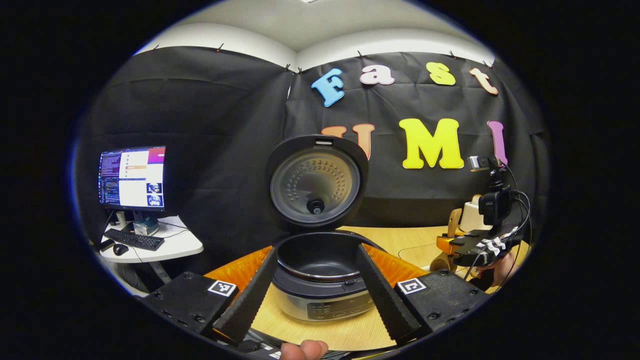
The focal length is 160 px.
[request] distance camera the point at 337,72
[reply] 81.8 cm.
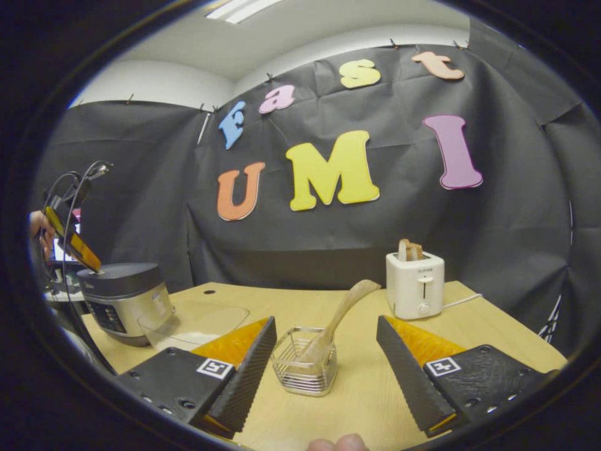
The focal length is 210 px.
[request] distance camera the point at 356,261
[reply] 67.7 cm.
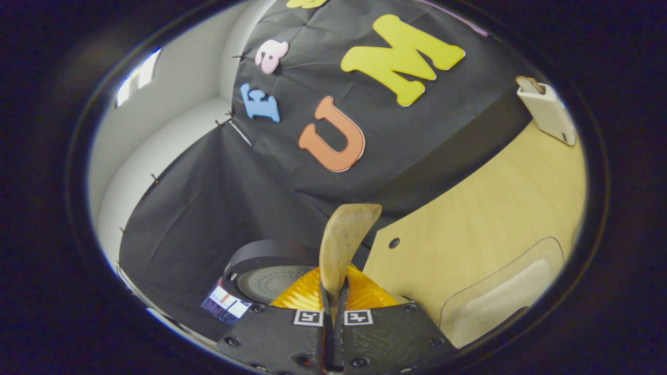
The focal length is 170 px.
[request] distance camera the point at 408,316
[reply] 6.0 cm.
